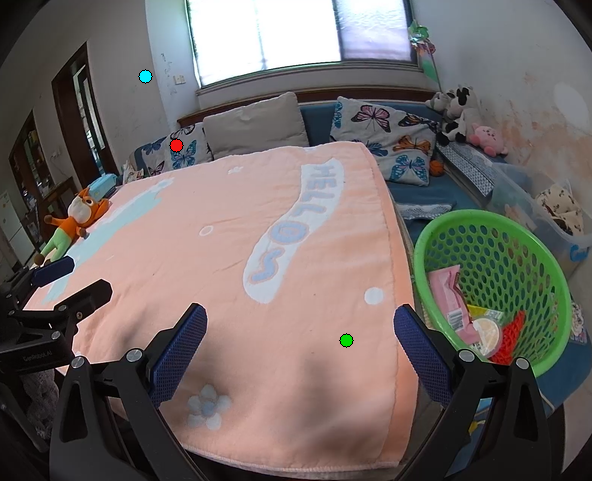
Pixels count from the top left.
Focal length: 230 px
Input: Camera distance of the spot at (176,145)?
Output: About 1.261 m.
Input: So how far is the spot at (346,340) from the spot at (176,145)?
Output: About 1.513 m.
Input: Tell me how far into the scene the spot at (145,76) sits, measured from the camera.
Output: About 1.155 m.
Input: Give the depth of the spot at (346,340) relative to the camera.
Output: About 0.192 m.
